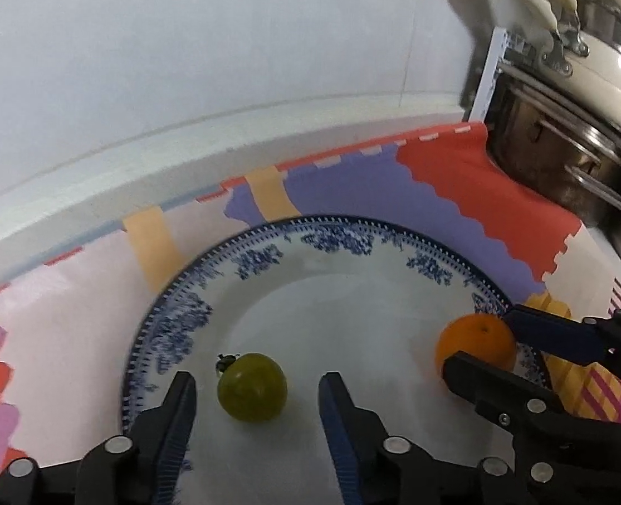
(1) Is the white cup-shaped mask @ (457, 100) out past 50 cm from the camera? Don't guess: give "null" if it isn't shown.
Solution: null
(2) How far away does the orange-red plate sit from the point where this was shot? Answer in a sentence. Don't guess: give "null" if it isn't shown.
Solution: null
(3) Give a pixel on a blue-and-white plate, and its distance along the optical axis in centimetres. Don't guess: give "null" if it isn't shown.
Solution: (317, 272), 18.8 cm
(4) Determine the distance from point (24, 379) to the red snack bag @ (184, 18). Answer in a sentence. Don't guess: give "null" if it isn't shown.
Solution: null
